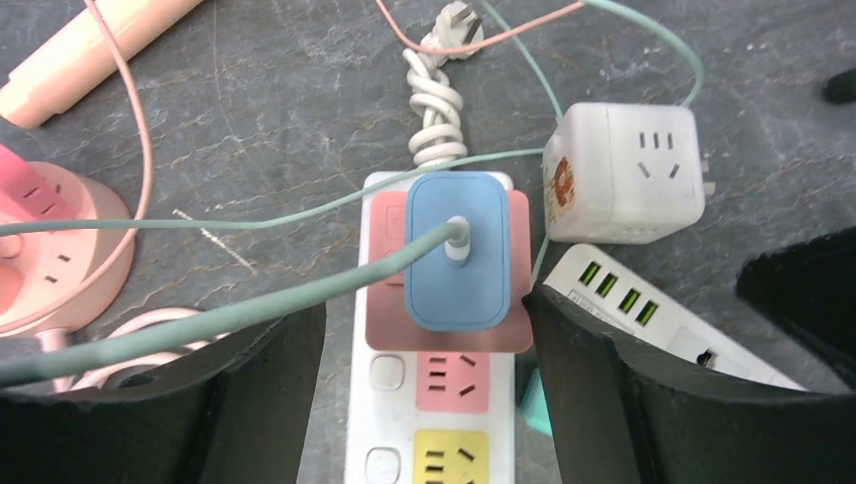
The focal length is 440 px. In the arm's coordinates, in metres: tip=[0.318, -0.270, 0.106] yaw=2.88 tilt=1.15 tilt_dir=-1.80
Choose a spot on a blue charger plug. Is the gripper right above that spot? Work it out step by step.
Blue charger plug: pixel (455, 287)
Spot straight below the gripper: (429, 297)
Error right in the picture ≈ 0.009 m
Error up in the picture ≈ -0.003 m
Picture right, in the arm's axes = (cos(yaw), sin(yaw)) = (cos(2.88), sin(2.88)) = (-0.966, 0.259)
Picture up, in the arm's axes = (-sin(yaw), cos(yaw)) = (-0.259, -0.966)
Move = error right · picture right + error up · picture up = 0.009 · (-0.966, 0.259) + (-0.003) · (-0.259, -0.966) = (-0.008, 0.005) m
New position = tip + move = (0.318, -0.270) + (-0.008, 0.005) = (0.310, -0.265) m
Length of the move = √((-0.008)² + 0.005²) = 0.009 m
Lined up (within 0.02 m)? 0.009 < 0.02, so yes
